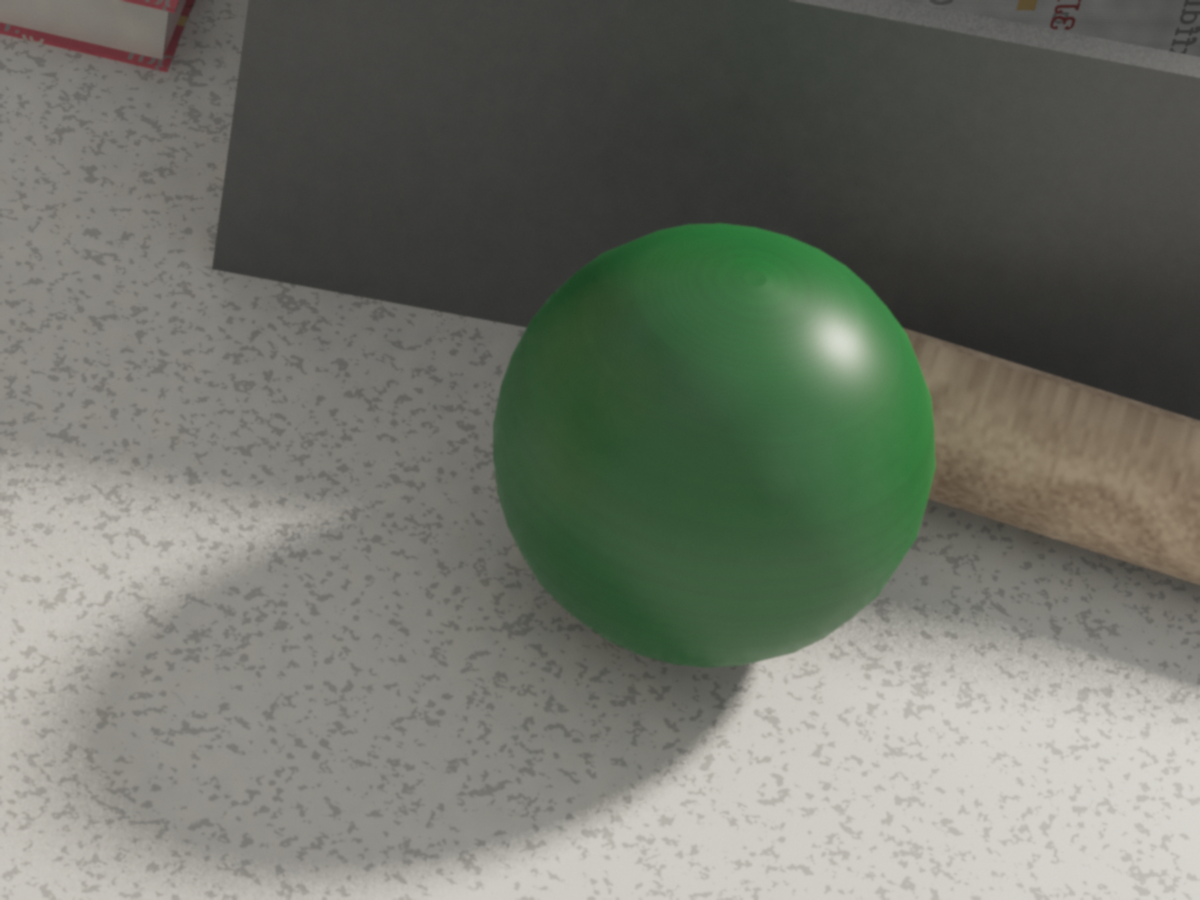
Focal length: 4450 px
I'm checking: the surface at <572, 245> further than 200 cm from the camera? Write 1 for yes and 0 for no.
0
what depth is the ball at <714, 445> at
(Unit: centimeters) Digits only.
63.8
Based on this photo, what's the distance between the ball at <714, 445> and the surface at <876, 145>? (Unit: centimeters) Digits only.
8.6
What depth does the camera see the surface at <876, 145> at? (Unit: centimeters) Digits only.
70.3
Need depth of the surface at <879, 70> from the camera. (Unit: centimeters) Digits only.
69.4
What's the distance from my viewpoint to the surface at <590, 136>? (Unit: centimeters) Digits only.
70.7
